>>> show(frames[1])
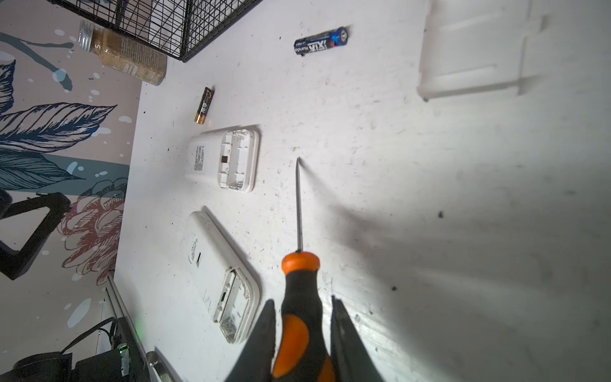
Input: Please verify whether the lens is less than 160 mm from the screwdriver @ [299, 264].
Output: yes
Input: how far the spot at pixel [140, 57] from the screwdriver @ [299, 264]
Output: About 473 mm apart.
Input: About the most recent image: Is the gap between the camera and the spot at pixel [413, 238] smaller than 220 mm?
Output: yes
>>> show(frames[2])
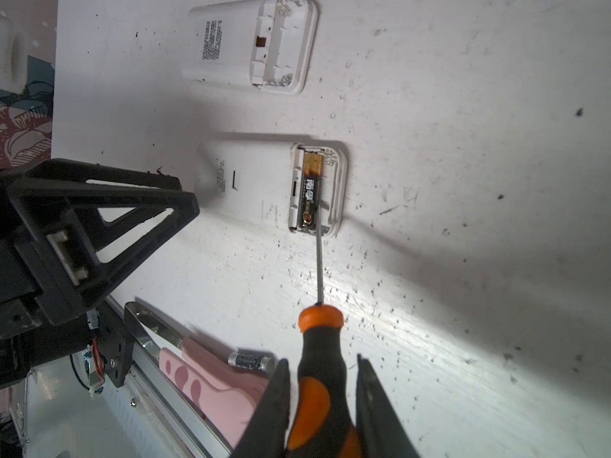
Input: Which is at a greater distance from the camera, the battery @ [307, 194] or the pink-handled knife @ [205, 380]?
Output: the pink-handled knife
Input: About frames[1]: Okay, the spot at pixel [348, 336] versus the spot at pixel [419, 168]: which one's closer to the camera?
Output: I'd say the spot at pixel [348, 336].
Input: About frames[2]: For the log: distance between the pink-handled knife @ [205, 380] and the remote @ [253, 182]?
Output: The distance is about 146 mm.
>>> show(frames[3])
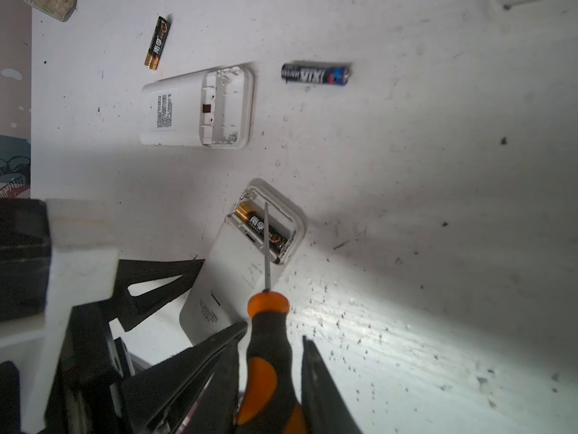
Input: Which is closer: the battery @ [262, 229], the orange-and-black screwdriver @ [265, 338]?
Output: That's the orange-and-black screwdriver.
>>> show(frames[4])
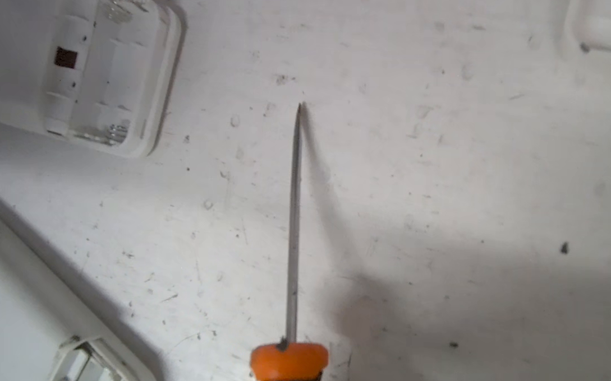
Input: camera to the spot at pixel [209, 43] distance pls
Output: The camera is 153 mm from the spot at pixel [209, 43].
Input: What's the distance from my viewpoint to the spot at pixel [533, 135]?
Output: Around 100 mm.
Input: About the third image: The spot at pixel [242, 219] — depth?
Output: Around 171 mm.
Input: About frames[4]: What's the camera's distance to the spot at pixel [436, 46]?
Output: Maybe 116 mm.
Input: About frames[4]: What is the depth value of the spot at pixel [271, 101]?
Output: Its depth is about 138 mm.
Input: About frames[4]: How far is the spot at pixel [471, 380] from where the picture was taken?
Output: The spot at pixel [471, 380] sits about 96 mm away.
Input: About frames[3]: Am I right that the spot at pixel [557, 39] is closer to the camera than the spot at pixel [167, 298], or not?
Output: yes
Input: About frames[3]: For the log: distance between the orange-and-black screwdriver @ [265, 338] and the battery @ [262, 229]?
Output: Approximately 83 mm.
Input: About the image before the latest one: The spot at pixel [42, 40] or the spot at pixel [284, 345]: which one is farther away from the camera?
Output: The more distant is the spot at pixel [42, 40].
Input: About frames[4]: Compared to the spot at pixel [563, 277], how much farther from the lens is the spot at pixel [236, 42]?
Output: About 58 mm further away.
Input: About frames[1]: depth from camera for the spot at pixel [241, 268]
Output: Approximately 183 mm.
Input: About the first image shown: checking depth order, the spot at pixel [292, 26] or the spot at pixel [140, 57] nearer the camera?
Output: Pretty sure it's the spot at pixel [292, 26].
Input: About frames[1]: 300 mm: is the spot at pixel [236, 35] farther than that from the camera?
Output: no
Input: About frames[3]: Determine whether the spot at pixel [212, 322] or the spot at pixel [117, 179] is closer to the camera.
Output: the spot at pixel [212, 322]
